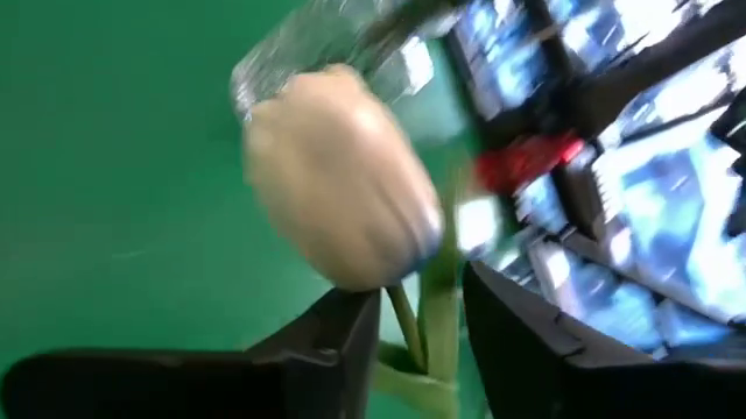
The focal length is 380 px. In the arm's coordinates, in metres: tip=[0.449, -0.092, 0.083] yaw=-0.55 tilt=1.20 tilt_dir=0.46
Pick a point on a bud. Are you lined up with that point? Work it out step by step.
Bud: pixel (338, 198)
Spot straight below the gripper: (225, 328)
Offset right in the image ~ -0.042 m (as if seen from straight overhead; perspective puts the point's pixel right of the landing spot)
Offset up in the image ~ 0.002 m
Image right, in the arm's axes = (cos(yaw), sin(yaw)) = (cos(-0.55), sin(-0.55)) = (0.853, -0.523)
Image up, in the arm's axes = (-sin(yaw), cos(yaw)) = (0.523, 0.853)
Move = offset right * image right + offset up * image up = -0.042 * (0.853, -0.523) + 0.002 * (0.523, 0.853) = (-0.035, 0.024) m
Goal = tip + move = (0.449, -0.092) + (-0.035, 0.024) = (0.414, -0.068) m
Length of the move = sqrt((-0.035)**2 + 0.024**2) = 0.042 m
Lined up (within 0.02 m)? 0.042 >= 0.02, so no
